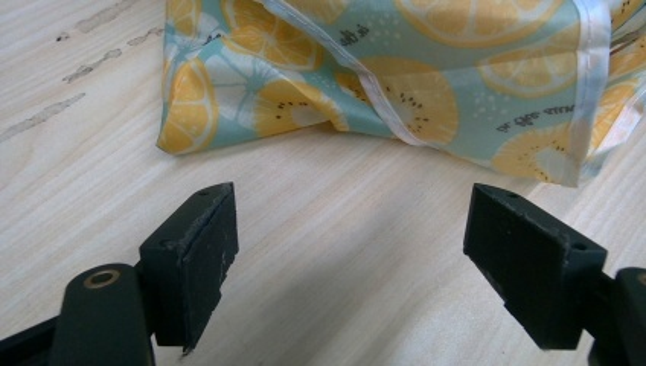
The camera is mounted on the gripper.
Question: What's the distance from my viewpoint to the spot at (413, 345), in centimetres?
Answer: Roughly 12.6cm.

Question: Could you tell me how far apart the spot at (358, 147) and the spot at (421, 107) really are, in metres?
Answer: Roughly 0.038m.

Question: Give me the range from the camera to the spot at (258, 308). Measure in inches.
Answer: Roughly 5.0in.

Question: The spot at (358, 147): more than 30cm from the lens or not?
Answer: Nope.

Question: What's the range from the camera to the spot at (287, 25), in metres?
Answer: Roughly 0.146m.

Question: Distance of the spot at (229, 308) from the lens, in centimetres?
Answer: Roughly 12.5cm.

